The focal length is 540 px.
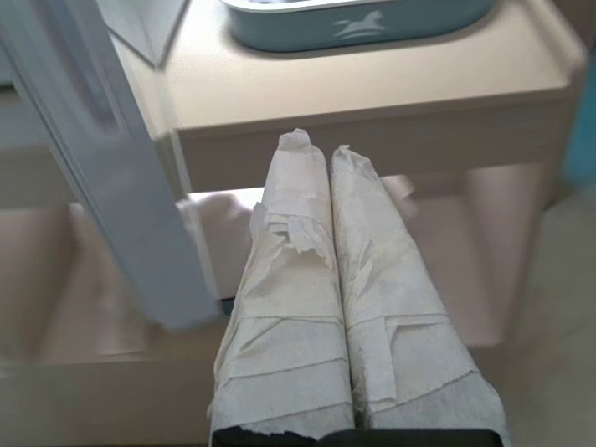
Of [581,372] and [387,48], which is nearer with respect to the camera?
[387,48]

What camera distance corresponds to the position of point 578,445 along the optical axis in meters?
1.153

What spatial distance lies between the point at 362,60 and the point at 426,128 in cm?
11.4

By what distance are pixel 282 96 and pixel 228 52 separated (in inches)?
5.15

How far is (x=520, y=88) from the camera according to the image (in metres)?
0.540

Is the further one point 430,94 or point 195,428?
point 195,428

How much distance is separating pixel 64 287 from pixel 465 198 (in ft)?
2.693

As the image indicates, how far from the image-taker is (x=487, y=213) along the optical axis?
90.4 centimetres

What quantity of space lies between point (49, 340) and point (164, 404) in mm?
254

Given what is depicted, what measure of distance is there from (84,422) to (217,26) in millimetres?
880

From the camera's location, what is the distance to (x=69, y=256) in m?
1.105

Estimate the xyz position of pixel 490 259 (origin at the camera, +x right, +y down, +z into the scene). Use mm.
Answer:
(321, 60, 921)

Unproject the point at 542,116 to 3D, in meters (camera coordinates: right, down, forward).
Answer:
(0.251, -0.111, 0.564)

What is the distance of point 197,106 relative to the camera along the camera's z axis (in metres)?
0.593

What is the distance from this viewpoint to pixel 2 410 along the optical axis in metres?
1.110

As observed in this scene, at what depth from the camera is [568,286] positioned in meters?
1.383

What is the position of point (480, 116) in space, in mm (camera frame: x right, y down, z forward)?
(187, -110, 562)

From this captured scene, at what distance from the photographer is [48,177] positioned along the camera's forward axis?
0.628 m

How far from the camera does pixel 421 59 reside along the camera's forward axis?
23.57 inches

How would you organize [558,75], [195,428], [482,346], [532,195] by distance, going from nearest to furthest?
[558,75]
[532,195]
[482,346]
[195,428]

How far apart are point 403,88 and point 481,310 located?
20.21 inches

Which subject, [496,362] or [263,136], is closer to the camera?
[263,136]

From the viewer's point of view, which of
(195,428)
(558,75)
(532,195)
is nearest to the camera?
(558,75)
